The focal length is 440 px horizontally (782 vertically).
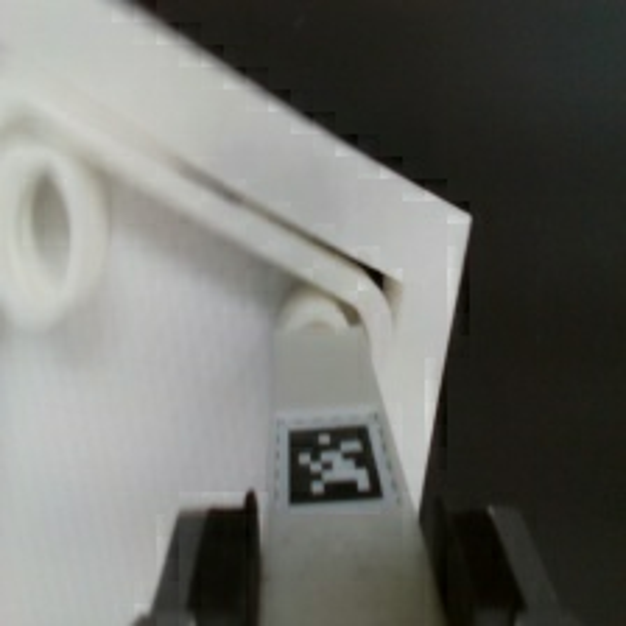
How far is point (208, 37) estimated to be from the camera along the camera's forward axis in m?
0.178

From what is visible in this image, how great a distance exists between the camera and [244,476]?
0.193 meters

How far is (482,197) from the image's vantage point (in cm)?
19.4

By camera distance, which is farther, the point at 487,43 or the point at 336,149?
the point at 487,43

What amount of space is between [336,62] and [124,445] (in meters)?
0.127

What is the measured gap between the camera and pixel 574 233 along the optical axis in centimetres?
19.9

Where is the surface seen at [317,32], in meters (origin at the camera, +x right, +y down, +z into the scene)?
(0.000, -0.064, 0.181)

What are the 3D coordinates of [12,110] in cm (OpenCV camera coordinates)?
(-10.3, -3.8, 15.0)

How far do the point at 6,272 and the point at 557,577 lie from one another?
24.4 cm

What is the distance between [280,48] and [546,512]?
0.170 m

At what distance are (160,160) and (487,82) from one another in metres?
0.134

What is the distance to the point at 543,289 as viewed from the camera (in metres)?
0.200

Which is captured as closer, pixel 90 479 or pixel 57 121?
pixel 57 121

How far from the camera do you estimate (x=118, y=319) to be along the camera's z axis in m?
0.182

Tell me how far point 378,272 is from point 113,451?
0.119 metres

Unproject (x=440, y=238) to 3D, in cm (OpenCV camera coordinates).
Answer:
(4.6, -1.5, 16.7)

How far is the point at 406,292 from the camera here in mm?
167

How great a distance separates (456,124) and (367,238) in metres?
0.057

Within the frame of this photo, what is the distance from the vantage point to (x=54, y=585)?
0.189 m

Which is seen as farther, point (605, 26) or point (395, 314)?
point (605, 26)

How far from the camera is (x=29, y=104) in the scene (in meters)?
0.150
